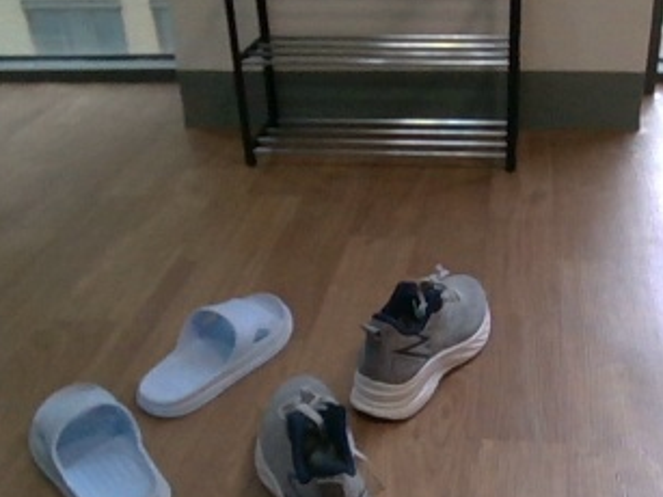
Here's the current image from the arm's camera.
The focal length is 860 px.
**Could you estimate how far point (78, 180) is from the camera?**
About 164 centimeters.

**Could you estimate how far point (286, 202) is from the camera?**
About 149 centimeters.

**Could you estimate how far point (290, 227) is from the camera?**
About 140 centimeters.

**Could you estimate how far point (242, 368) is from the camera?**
About 102 centimeters.

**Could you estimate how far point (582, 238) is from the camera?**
About 129 centimeters.

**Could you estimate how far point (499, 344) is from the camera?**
About 104 centimeters.

